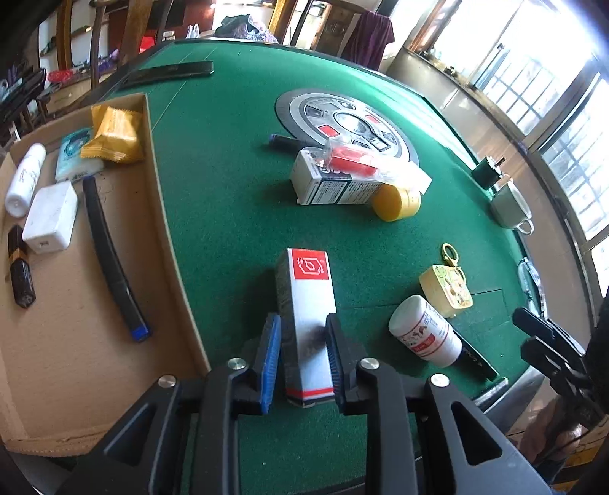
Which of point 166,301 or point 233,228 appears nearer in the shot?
point 166,301

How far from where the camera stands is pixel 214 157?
0.639 ft

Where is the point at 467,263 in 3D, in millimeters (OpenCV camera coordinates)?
(206, 7, 240)

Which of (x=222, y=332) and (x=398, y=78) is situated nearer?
(x=222, y=332)

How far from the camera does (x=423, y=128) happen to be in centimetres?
40.6

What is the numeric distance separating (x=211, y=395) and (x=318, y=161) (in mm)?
172

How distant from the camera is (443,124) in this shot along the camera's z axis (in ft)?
1.625

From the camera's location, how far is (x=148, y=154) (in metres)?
0.144

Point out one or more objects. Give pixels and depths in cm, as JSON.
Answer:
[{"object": "cardboard tray", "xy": [143, 243], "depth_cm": 13.7}, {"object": "long red-and-white box", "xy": [308, 324], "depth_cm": 12.2}]

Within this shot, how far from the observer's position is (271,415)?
11.9 cm

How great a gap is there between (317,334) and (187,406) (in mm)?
77

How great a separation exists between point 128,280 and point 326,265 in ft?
0.431

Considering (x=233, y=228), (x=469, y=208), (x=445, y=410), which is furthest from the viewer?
(x=469, y=208)

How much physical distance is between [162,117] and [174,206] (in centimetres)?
14.8

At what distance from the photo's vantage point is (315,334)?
0.395ft

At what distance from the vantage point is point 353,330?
0.526 feet

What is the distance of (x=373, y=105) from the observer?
0.370 metres

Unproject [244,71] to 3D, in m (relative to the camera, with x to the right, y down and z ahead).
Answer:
(-0.102, -0.330, 0.307)
